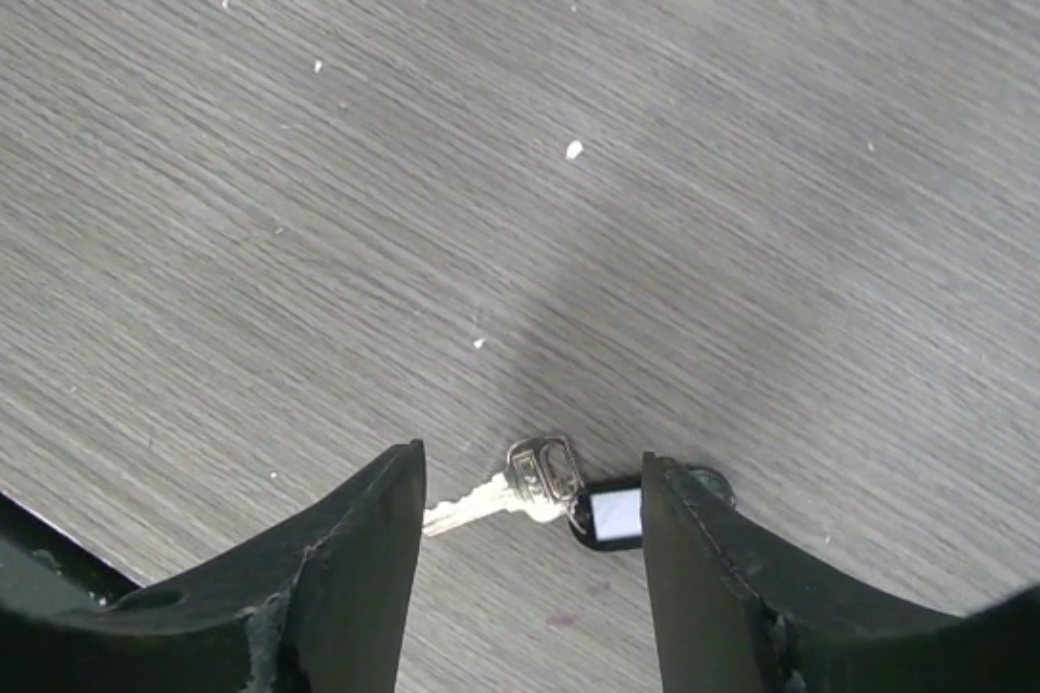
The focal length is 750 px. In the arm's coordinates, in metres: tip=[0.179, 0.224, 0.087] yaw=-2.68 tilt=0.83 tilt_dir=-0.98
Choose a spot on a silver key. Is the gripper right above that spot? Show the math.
Silver key: at (537, 483)
Spot straight below the gripper: (568, 430)
Gap right in the image: about -0.009 m
Gap up in the image: about -0.016 m
Image right, in the arm's axes = (cos(yaw), sin(yaw)) = (cos(-2.68), sin(-2.68)) = (-0.895, -0.445)
Image up, in the arm's axes = (-sin(yaw), cos(yaw)) = (0.445, -0.895)
Move = gap right * image right + gap up * image up = -0.009 * (-0.895, -0.445) + (-0.016) * (0.445, -0.895) = (0.001, 0.018) m
New position = tip + move = (0.179, 0.224) + (0.001, 0.018) = (0.180, 0.242) m
Length of the move = sqrt(0.001^2 + 0.018^2) = 0.018 m
Lined up (within 0.02 m)? 0.018 < 0.02, so yes
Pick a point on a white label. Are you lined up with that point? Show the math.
White label: at (613, 508)
Spot straight below the gripper: (568, 430)
Gap right in the image: about 0.014 m
Gap up in the image: about -0.021 m
Image right, in the arm's axes = (cos(yaw), sin(yaw)) = (cos(-2.68), sin(-2.68)) = (-0.895, -0.445)
Image up, in the arm's axes = (-sin(yaw), cos(yaw)) = (0.445, -0.895)
Move = gap right * image right + gap up * image up = 0.014 * (-0.895, -0.445) + (-0.021) * (0.445, -0.895) = (-0.022, 0.013) m
New position = tip + move = (0.179, 0.224) + (-0.022, 0.013) = (0.157, 0.237) m
Length of the move = sqrt((-0.022)^2 + 0.013^2) = 0.026 m
Lined up (within 0.02 m)? 0.026 >= 0.02, so no
